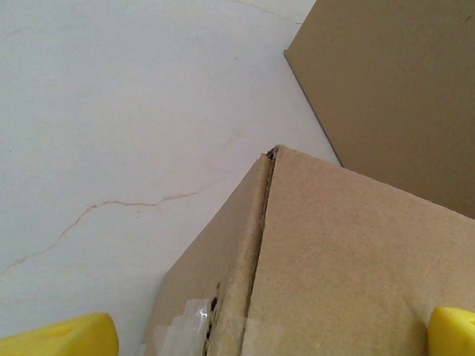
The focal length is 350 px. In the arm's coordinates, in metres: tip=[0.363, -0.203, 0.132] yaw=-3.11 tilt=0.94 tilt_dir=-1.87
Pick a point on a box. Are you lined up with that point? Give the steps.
Box: at (422, 78)
Spot straight below the gripper: (269, 329)
Offset right in the picture ≈ 0.133 m
Offset up in the picture ≈ 0.167 m
Picture right, in the arm's axes = (cos(yaw), sin(yaw)) = (cos(-3.11), sin(-3.11)) = (-1.000, -0.032)
Picture up, in the arm's axes = (-sin(yaw), cos(yaw)) = (0.032, -1.000)
Move = offset right × picture right + offset up × picture up = 0.133 × (-1.000, -0.032) + 0.167 × (0.032, -1.000) = (-0.128, -0.171) m
Goal = tip + move = (0.363, -0.203) + (-0.128, -0.171) = (0.235, -0.374) m
Distance to move = √((-0.128)² + (-0.171)²) = 0.214 m
Lined up (within 0.02 m)? 0.214 ≥ 0.02, so no
